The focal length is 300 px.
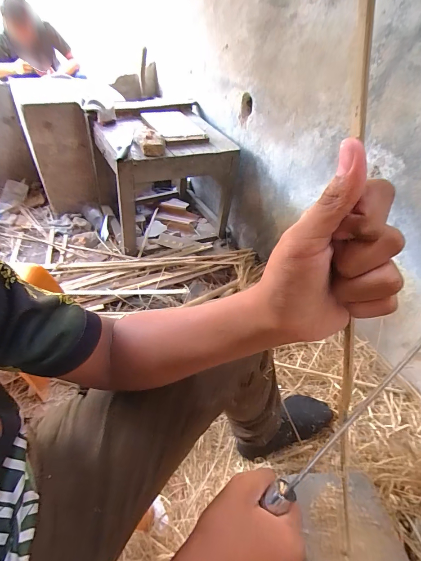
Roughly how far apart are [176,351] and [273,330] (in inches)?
4.30

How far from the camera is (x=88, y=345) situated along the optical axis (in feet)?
1.061

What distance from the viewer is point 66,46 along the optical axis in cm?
198.9

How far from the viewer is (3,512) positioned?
0.272 m

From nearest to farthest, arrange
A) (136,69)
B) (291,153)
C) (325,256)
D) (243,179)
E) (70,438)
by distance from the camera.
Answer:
1. (325,256)
2. (70,438)
3. (291,153)
4. (243,179)
5. (136,69)

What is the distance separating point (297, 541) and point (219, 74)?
123.1 centimetres

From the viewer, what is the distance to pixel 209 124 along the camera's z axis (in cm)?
110.9

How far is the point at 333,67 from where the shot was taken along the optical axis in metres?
0.675

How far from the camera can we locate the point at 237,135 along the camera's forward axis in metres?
1.050

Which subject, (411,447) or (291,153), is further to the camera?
(291,153)

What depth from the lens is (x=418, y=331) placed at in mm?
734

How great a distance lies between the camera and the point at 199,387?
390mm

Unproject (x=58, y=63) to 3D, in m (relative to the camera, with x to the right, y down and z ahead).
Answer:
(-1.049, -1.503, 2.058)

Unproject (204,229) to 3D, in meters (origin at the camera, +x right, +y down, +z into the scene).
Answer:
(-0.026, -0.238, 1.377)

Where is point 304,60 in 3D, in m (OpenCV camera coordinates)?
(0.240, -0.563, 0.761)

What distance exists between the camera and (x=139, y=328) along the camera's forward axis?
0.328 meters

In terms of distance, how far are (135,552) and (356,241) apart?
677 mm

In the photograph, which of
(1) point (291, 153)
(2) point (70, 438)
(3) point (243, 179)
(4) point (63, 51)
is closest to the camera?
(2) point (70, 438)

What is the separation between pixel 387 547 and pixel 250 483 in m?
0.445

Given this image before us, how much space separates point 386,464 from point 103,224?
1.185 m

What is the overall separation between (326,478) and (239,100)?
106.8 centimetres

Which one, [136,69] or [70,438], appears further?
[136,69]
